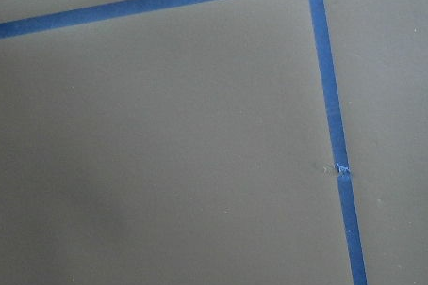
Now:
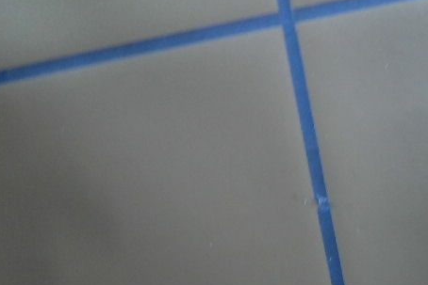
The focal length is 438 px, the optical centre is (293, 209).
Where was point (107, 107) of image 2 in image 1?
[119, 64]
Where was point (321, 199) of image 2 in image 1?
[341, 168]
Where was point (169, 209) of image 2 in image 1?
[182, 174]
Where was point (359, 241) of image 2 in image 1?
[380, 213]
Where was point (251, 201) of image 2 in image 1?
[268, 168]
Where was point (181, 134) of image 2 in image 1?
[197, 95]
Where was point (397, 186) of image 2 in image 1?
[421, 157]
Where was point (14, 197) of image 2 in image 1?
[19, 157]
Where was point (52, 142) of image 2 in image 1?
[60, 100]
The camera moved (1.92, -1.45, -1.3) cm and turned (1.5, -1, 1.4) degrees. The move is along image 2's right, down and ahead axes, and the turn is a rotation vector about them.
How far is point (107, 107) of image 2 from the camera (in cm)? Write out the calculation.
Same point in image 1: (119, 64)
Lens distortion: small
With the camera's turn undone = (119, 64) rotated by (-1.5, 1, -1.4) degrees = (126, 82)
Disparity in y = 82 - 107 = -25 px
Pixels from centre = 82 - 209 = -127 px
Depth = (focal length * move down - pixels from centre * move ahead) / disparity = (438 * (-1.45) - (-127) * (-1.3)) / (-25) = (-635.1 - 165.1) / (-25) = -800.2 / (-25) = 32.0 cm
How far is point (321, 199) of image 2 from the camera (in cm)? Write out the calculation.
Same point in image 1: (341, 168)
Lens distortion: small
With the camera's turn undone = (341, 168) rotated by (-1.5, 1, -1.4) degrees = (348, 178)
Disparity in x = 348 - 321 = 27 px
Pixels from centre = 348 - 293 = 55 px
Depth = (focal length * move right - pixels from centre * move ahead) / disparity = (438 * 1.92 - 55 * (-1.3)) / 27 = (840.96 - (-71.5)) / 27 = 912.46 / 27 = 33.8 cm
